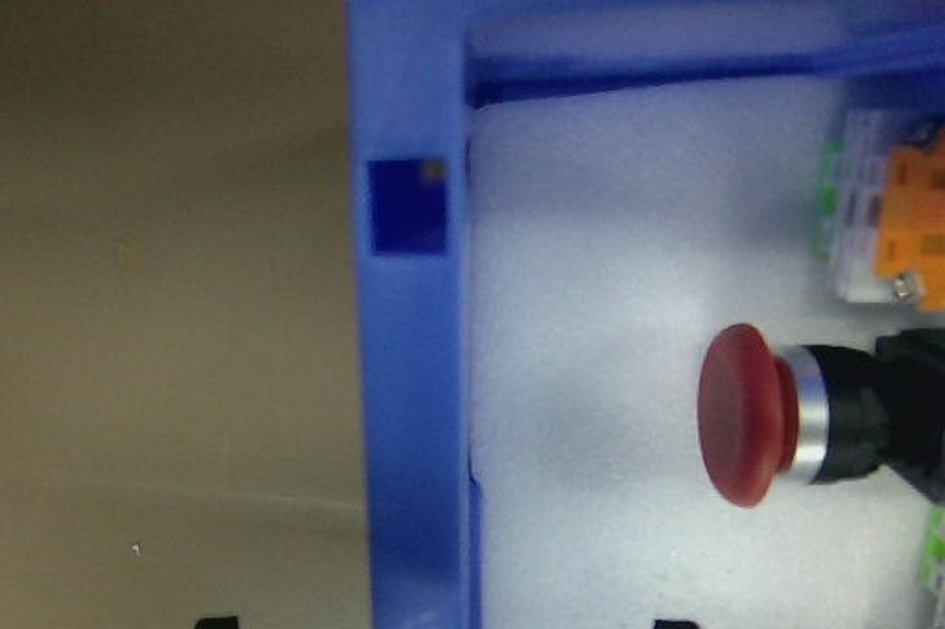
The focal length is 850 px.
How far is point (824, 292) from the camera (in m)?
0.19
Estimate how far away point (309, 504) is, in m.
0.25
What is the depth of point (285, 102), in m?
0.22
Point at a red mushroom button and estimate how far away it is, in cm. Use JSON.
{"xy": [742, 417], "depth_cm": 16.9}
